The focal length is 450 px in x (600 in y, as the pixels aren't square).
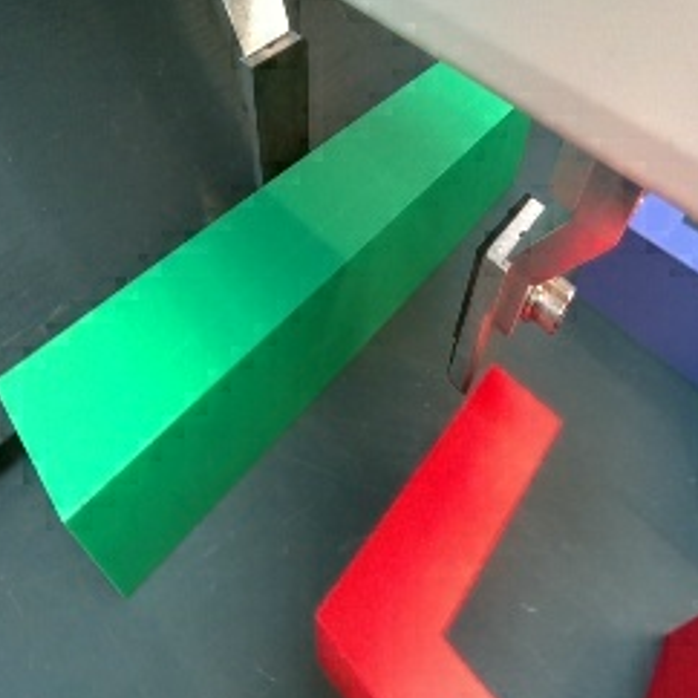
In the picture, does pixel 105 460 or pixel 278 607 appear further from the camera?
pixel 278 607

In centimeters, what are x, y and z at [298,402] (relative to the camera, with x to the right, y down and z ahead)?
(-1.6, 1.2, 14.0)

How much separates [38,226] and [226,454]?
0.076m

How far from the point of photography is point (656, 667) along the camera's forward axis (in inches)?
4.44

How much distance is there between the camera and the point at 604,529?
13.1cm

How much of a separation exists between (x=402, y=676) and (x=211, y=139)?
0.142m

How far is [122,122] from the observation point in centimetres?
14.4

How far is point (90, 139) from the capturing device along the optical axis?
0.138 meters

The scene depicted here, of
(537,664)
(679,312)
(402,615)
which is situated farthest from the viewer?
(679,312)

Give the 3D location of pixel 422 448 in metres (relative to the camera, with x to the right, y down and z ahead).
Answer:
(0.023, 0.023, 0.141)

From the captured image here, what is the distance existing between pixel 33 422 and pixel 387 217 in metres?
0.099

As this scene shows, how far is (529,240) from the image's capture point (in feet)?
0.356

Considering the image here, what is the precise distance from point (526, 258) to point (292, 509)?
8.0 centimetres

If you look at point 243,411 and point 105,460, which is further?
point 243,411

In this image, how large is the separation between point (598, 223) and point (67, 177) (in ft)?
0.473

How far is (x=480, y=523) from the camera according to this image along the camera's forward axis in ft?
0.321

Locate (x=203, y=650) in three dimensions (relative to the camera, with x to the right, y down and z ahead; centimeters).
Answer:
(-3.6, 5.6, 11.0)

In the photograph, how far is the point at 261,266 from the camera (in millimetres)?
123

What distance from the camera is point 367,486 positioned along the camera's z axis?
0.439 feet

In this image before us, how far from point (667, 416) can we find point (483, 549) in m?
0.097

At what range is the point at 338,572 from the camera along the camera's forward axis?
0.121 metres

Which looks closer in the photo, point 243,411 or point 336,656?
point 336,656

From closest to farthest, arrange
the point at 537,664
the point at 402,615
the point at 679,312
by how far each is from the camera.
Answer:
the point at 402,615
the point at 537,664
the point at 679,312
